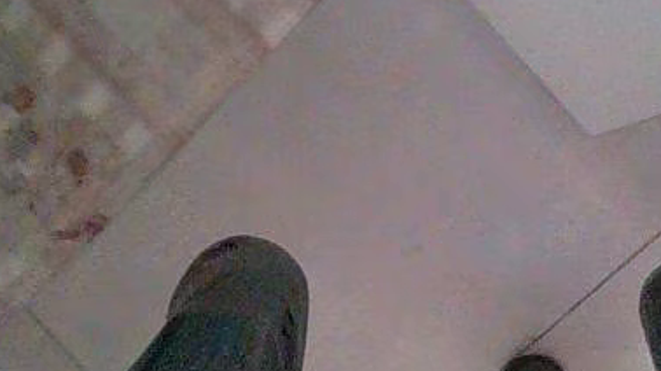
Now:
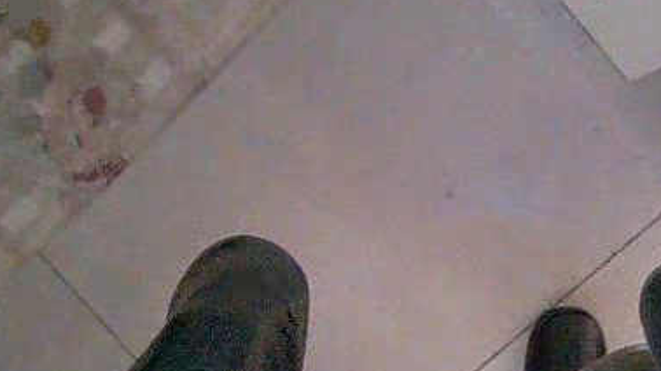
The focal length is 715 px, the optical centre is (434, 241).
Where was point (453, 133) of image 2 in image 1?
[421, 188]
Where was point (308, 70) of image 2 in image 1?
[281, 130]
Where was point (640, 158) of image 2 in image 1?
[602, 209]
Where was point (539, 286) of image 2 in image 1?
[508, 332]
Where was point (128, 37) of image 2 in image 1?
[108, 100]
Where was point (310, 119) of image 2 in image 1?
[283, 177]
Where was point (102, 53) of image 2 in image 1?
[84, 116]
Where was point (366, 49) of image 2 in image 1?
[336, 109]
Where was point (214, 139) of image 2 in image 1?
[192, 196]
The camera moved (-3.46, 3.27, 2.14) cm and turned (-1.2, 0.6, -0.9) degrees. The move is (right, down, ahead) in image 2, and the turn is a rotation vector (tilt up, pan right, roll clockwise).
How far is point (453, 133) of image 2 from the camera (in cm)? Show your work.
In image 1: (421, 188)
Lens distortion: small
Without the rotation = (421, 188) rotated by (1.2, -0.6, 0.9) degrees = (414, 173)
Shift in y = 173 - 133 = 40 px
Pixels from centre = 173 - 241 = -68 px
Depth = (focal length × move down - pixels from centre × move ahead) / shift = (715 × 3.27 - (-68) × 2.14) / 40 = (2338.05 - (-145.52)) / 40 = 2483.57 / 40 = 62.1 cm
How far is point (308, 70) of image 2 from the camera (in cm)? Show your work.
In image 1: (281, 130)
Lens distortion: small
Without the rotation = (281, 130) rotated by (1.2, -0.6, 0.9) degrees = (274, 112)
Shift in y = 112 - 70 = 42 px
Pixels from centre = 112 - 241 = -129 px
Depth = (focal length × move down - pixels from centre × move ahead) / shift = (715 × 3.27 - (-129) × 2.14) / 42 = (2338.05 - (-276.06)) / 42 = 2614.11 / 42 = 62.2 cm
